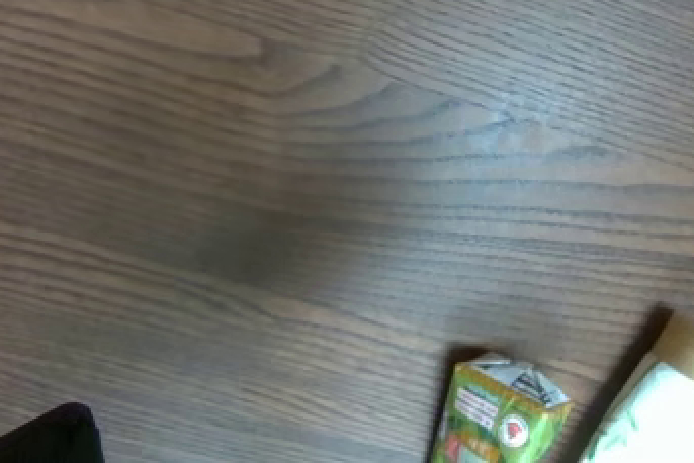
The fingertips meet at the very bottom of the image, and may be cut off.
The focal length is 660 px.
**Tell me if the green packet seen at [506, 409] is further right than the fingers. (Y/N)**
Y

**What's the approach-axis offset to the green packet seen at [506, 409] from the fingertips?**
167 mm

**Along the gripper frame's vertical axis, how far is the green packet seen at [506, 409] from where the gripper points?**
down by 148 mm

